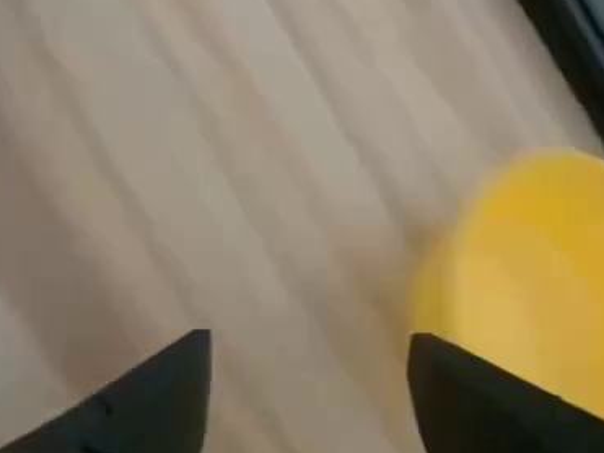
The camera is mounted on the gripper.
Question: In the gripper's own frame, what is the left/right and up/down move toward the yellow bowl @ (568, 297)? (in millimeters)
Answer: 114 millimeters right, then 36 millimeters down.

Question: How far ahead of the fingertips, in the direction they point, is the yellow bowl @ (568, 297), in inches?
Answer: 4.1 inches.

